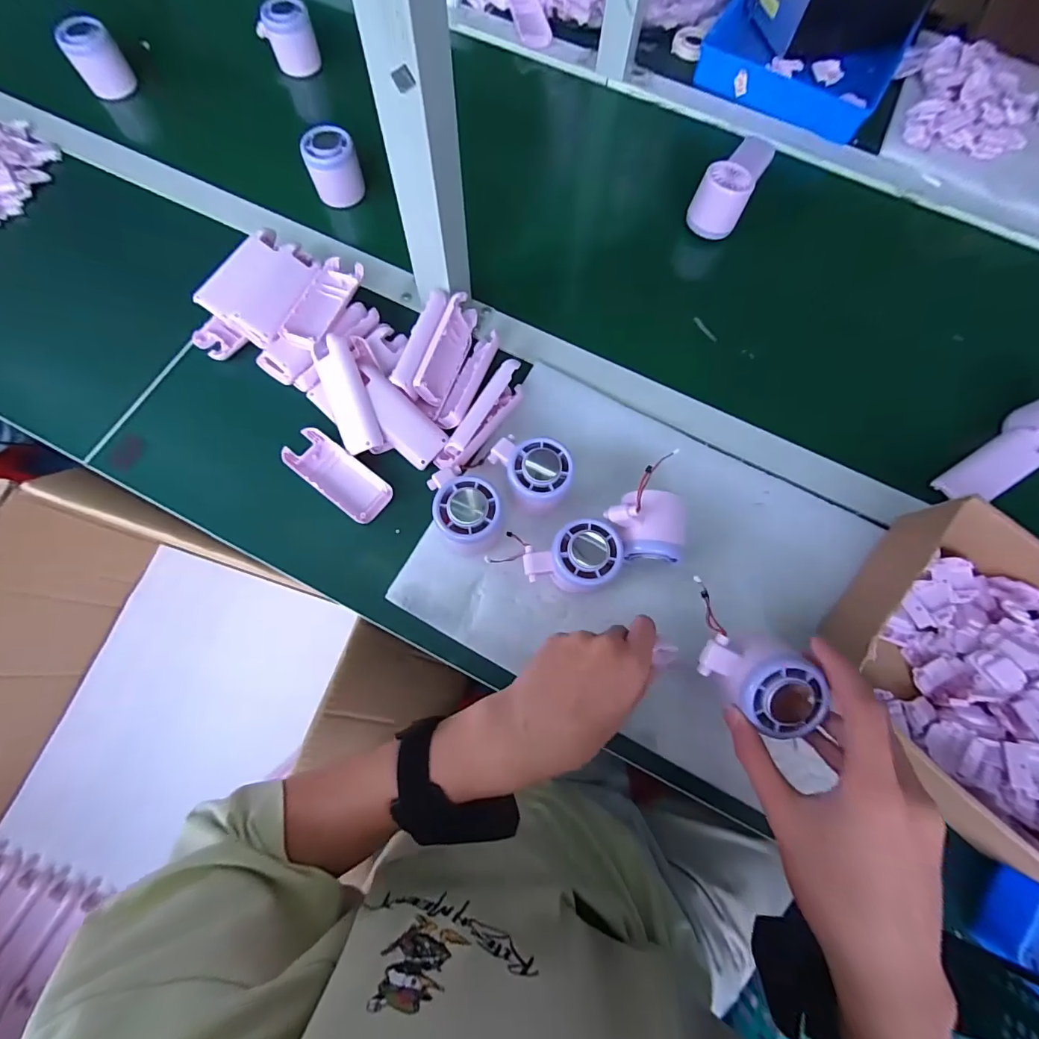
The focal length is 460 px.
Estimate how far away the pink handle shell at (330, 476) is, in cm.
42.9
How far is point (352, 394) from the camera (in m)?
0.408
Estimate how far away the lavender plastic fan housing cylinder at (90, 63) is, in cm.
56.8
